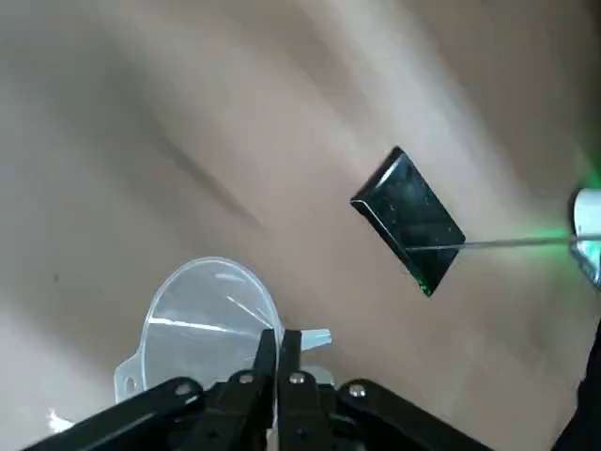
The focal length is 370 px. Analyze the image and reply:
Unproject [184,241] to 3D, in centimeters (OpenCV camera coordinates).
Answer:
(-13.4, 1.3, 41.5)

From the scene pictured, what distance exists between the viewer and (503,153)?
2.347ft

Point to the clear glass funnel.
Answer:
[211, 315]

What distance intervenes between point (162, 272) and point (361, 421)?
1.143 ft

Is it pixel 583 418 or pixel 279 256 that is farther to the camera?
pixel 583 418

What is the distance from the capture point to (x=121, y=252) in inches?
15.12

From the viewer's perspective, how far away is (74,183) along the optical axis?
1.208ft

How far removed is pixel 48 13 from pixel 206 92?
16.7cm

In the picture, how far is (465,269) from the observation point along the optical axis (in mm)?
637

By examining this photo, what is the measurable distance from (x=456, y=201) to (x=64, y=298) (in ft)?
1.94

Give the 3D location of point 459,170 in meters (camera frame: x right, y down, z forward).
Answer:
(0.282, -0.108, 0.649)

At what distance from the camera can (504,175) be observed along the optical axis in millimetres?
712

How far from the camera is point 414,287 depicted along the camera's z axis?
0.58 m

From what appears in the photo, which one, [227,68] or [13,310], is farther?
[227,68]

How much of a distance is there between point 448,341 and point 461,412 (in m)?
0.12

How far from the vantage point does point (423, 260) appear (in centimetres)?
57.4

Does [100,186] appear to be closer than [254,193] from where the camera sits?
Yes

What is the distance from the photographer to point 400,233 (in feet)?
1.81
